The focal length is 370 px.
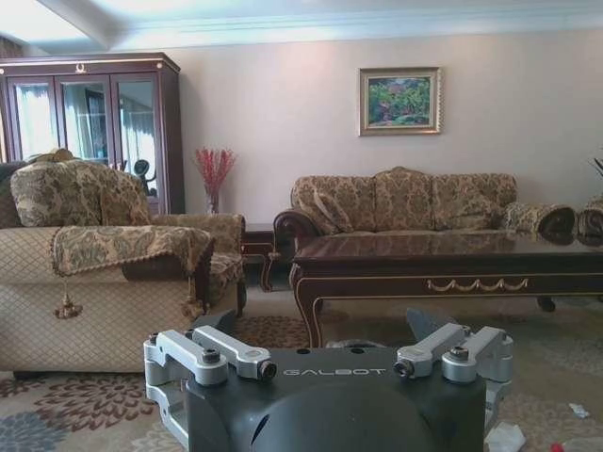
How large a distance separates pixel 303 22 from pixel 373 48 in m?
0.72

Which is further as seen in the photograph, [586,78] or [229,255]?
[586,78]

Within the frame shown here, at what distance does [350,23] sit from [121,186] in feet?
8.99

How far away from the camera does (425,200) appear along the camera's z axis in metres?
3.40

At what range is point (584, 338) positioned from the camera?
1931 millimetres

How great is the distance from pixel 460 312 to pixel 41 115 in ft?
12.94

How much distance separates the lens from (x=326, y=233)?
9.674ft

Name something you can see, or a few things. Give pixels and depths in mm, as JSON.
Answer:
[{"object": "armchair", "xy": [114, 265], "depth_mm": 1373}, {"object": "sofa", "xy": [405, 201], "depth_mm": 3396}, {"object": "table", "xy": [452, 268], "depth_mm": 1674}]

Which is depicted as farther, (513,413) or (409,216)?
(409,216)

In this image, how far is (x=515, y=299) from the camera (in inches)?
104.37

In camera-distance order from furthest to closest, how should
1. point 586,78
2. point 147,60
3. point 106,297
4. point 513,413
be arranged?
point 586,78 → point 147,60 → point 106,297 → point 513,413

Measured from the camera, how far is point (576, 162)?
3595 mm

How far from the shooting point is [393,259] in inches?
65.42

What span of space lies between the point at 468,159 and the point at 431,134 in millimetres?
445

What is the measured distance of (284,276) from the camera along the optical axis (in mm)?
3393

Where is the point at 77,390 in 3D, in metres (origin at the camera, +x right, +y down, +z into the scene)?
(-0.928, 0.659, 1.518)

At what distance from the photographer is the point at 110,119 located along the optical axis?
3346mm

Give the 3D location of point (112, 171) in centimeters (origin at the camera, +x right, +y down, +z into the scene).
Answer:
(-105.9, -32.9, 205.7)
